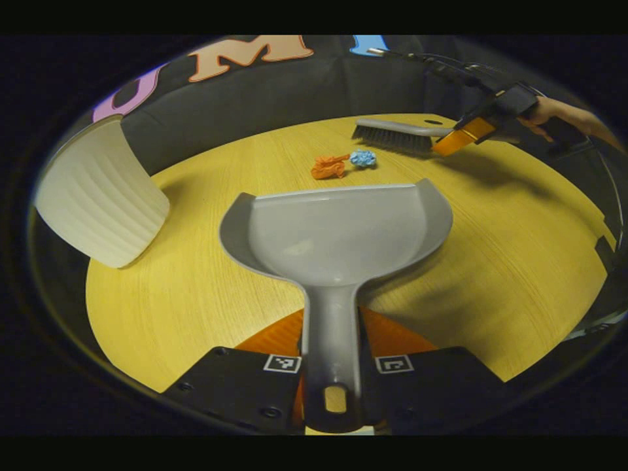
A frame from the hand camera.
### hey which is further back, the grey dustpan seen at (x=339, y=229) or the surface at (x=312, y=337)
The grey dustpan seen at (x=339, y=229).

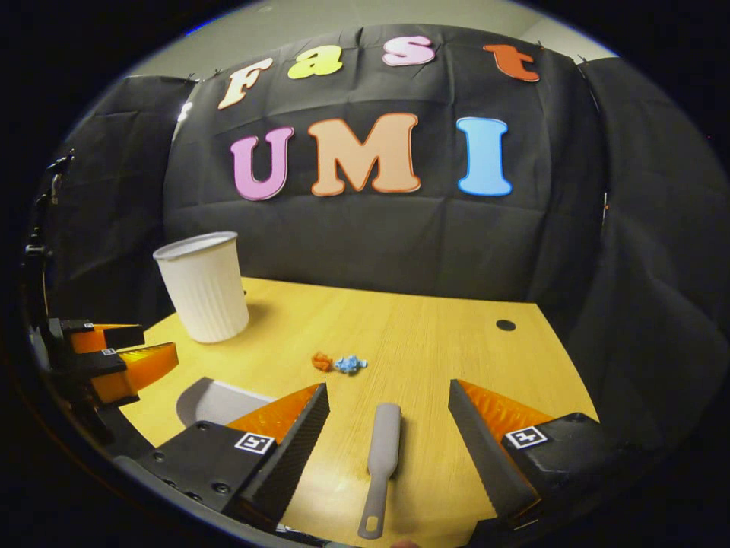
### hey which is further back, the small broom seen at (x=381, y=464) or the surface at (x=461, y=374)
The surface at (x=461, y=374).

